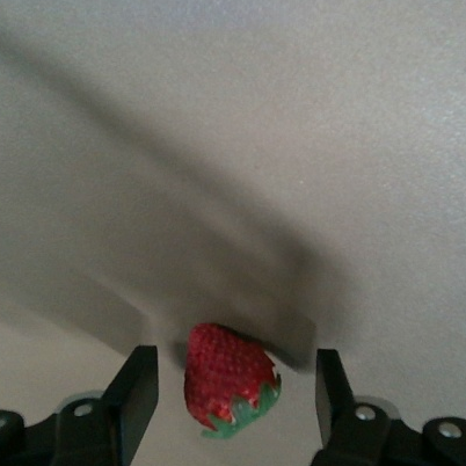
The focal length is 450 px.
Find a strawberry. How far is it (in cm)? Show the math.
Position in the image: (227, 381)
Edge pixels: (233, 330), (233, 434)
Apparent size = 434 - 330 = 104 px
True size ≈ 3.3 cm
Distance = focal length × true size / apparent size = 450 × 3.3 / 104 = 14.3 cm
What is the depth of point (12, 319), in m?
0.166
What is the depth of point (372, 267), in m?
0.149
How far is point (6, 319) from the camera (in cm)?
16.6
